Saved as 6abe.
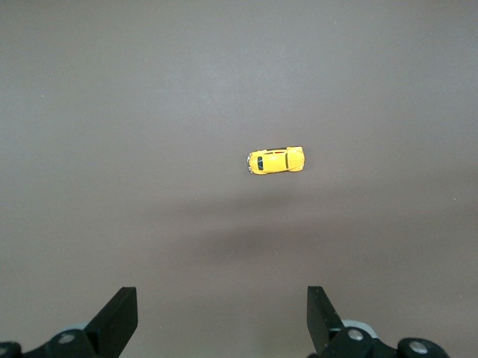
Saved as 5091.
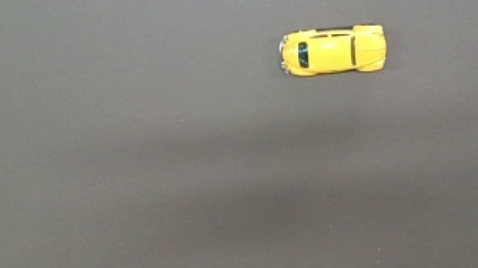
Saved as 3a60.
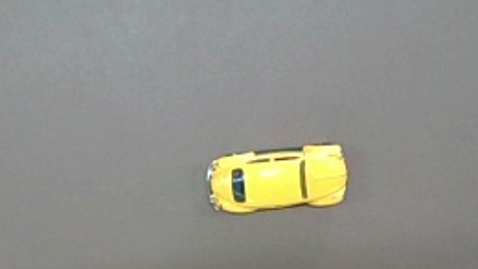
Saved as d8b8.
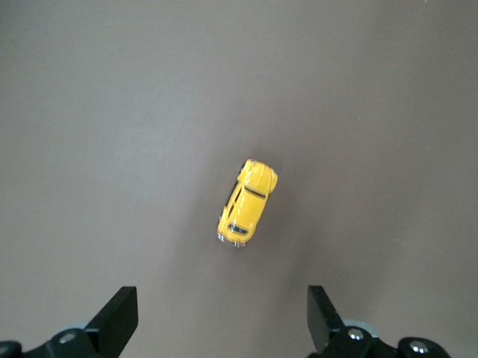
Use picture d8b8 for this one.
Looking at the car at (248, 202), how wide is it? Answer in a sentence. The car at (248, 202) measures 45 millimeters across.
